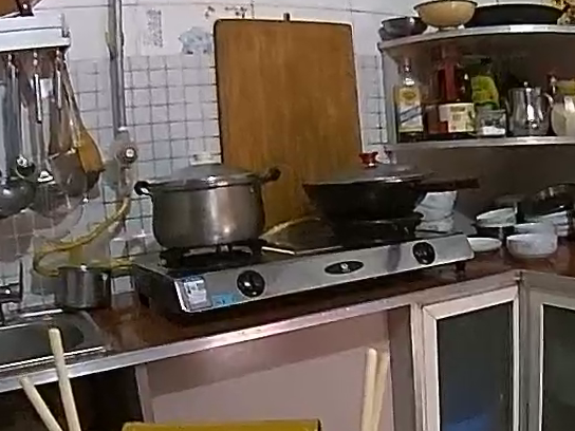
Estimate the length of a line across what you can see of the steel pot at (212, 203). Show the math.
Physical span ≈ 17.1 cm
Edges: (205, 164), (213, 247)
Apparent span = √((213 − 205)² + (247 − 164)²) = 83 px
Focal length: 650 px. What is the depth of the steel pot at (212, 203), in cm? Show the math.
Depth = focal length × physical span / apparent span = 650 × 17.1 / 83 = 133.9 cm
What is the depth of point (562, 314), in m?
1.47
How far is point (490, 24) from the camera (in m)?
1.75
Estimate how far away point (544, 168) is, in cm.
209.6
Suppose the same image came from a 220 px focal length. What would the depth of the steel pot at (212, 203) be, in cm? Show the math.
Depth = focal length × physical span / apparent span = 220 × 17.1 / 83 = 45.3 cm
